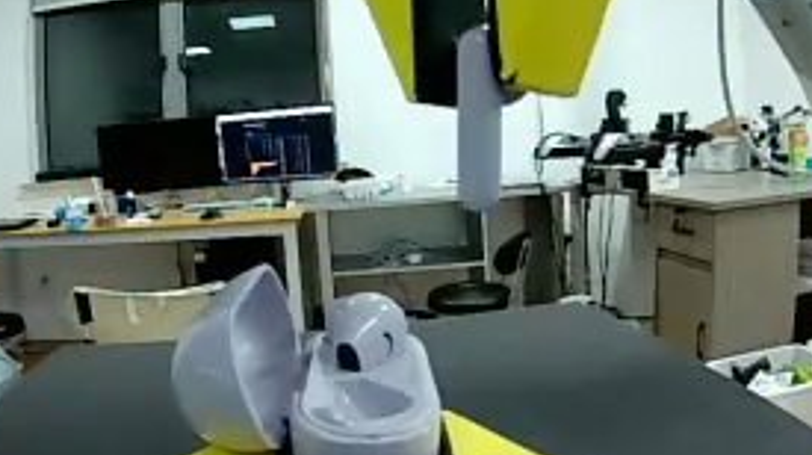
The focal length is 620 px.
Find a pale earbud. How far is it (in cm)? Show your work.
Pixel: (476, 119)
Edge pixels: (479, 28), (479, 211)
Apparent size = 211 − 28 = 183 px
Real size ≈ 3.0 cm
Depth = focal length × real size ÷ apparent size = 620 × 3.0 ÷ 183 = 10.2 cm
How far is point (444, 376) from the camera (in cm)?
56.2
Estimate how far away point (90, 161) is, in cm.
302.3
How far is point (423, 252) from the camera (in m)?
2.772
